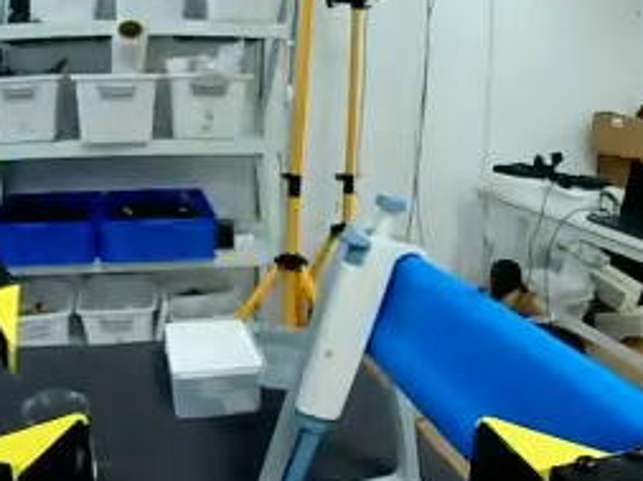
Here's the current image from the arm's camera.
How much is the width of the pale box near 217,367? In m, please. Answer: 0.109 m
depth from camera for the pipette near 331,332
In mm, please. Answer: 316 mm
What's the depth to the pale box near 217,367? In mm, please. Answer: 586 mm
